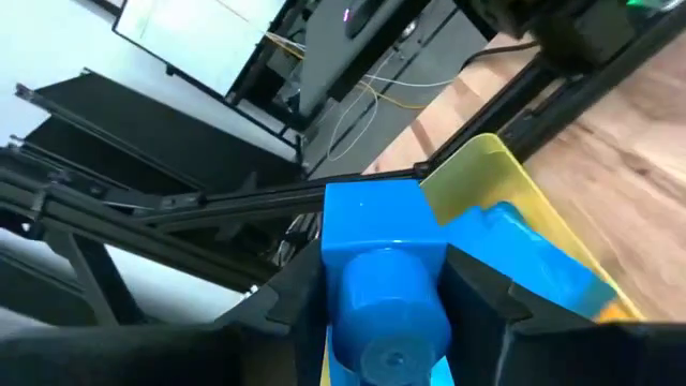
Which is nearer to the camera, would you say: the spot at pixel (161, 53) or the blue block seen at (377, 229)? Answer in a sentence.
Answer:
Between the spot at pixel (161, 53) and the blue block seen at (377, 229), the one closer to the camera is the blue block seen at (377, 229).
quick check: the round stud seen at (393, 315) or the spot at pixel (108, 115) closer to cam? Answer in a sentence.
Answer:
Weighing the round stud seen at (393, 315) against the spot at pixel (108, 115) for camera distance, the nearer is the round stud seen at (393, 315).
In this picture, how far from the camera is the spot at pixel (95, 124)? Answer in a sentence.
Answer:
The distance from the camera to the spot at pixel (95, 124) is 6.6 feet.
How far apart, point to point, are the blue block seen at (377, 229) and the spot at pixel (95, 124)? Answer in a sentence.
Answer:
Between the blue block seen at (377, 229) and the spot at pixel (95, 124), the distance is 8.1 feet.
